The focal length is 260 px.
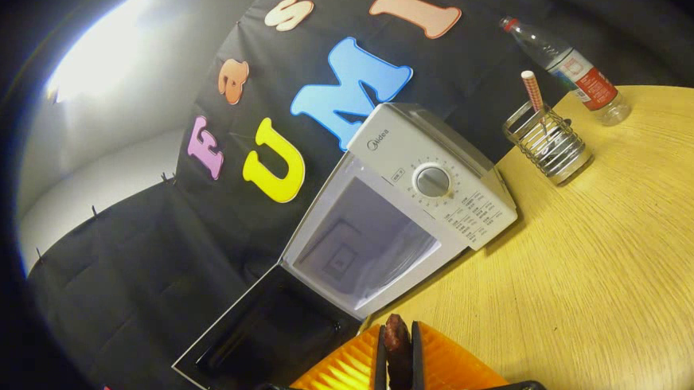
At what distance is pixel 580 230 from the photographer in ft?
0.54

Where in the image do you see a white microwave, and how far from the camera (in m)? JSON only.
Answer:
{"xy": [431, 188], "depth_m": 0.296}

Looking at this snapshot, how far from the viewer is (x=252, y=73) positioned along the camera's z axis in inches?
36.65

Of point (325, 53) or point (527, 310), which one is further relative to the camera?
point (325, 53)

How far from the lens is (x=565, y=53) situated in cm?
18.7

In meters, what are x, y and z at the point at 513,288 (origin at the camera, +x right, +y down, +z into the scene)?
(0.156, 0.101, 0.196)

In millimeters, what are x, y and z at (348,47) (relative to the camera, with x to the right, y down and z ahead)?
(-22, -549, 721)

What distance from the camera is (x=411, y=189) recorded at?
30.9cm

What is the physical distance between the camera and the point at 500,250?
0.27m

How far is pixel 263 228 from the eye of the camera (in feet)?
3.65

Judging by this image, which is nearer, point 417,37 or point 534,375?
point 534,375

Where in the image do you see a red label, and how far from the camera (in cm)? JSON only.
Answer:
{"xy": [598, 89], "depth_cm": 18.1}

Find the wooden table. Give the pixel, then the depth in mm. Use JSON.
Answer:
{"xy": [622, 260], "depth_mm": 98}

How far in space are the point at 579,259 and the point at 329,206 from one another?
1.040ft

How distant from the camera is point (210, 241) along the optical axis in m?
1.22

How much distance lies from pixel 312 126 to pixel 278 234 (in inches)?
20.90

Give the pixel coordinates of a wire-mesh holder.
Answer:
(549, 143)

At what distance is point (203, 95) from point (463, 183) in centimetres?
137.0

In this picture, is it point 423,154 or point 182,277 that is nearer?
point 423,154

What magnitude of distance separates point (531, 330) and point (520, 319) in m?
0.02

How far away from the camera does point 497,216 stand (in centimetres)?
28.2
